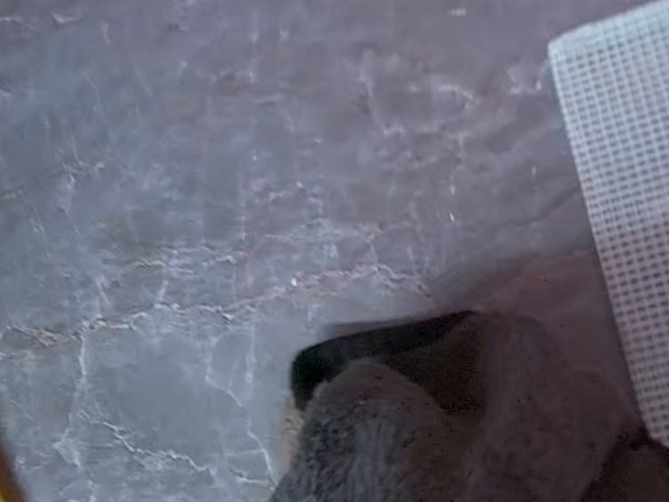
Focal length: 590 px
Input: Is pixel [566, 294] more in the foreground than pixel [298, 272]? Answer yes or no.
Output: Yes
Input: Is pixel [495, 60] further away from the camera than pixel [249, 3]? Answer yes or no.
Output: No
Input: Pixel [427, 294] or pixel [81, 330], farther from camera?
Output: Pixel [81, 330]
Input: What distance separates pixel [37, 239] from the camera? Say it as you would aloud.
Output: Twenty-seven centimetres
